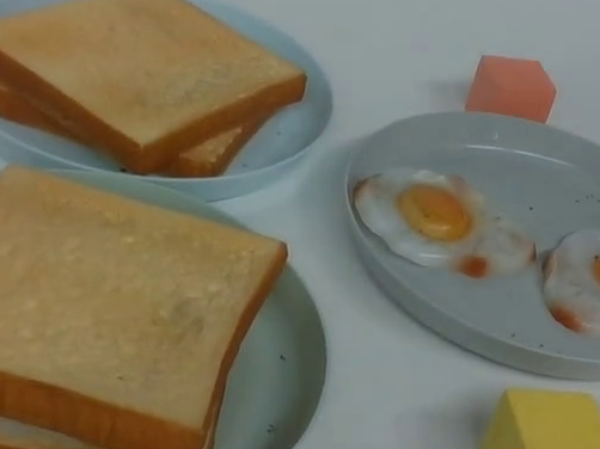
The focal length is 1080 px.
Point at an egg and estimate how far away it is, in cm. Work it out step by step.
Position in the image: (424, 211)
Edges: (353, 201), (532, 242)
Size in pixels = sqrt((532 - 353)^2 + (242 - 201)^2) = 184 px
Actual size ≈ 9.1 cm
Depth = focal length * actual size / size in pixels = 1080 * 9.1 / 184 = 53.4 cm
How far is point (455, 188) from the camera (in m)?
0.55
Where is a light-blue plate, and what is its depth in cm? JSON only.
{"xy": [291, 130], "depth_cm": 57.2}
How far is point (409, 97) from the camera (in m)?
0.65
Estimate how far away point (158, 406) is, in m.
0.34
